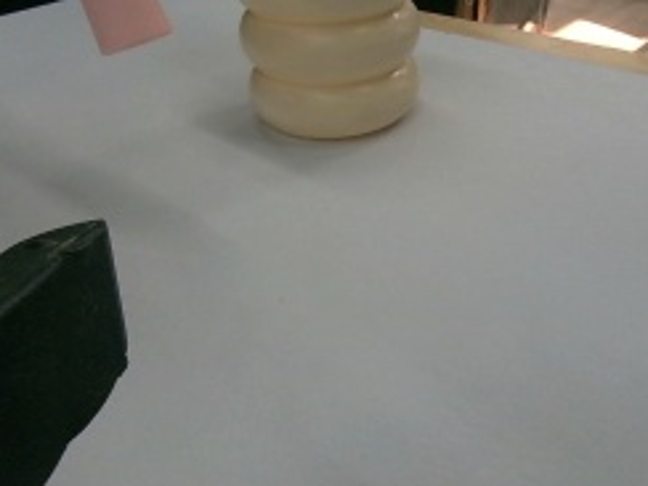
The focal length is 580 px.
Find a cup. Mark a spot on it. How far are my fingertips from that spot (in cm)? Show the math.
Where the fingertips would meet: at (411, 283), depth: about 11.2 cm
Cup: at (333, 35), depth: about 29.4 cm
Ahead = object depth - fingertip depth = 29.4 - 11.2 = 18.2 cm
Right of the fingertips: about -2.5 cm
Down from the fingertips: about -11.5 cm
Total distance = sqrt(ahead^2 + right^2 + down^2) = sqrt(18.2^2 + (-2.5)^2 + (-11.5)^2) = 21.7 cm
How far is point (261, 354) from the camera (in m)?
0.21
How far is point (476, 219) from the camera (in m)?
0.27
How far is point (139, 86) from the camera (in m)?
0.41
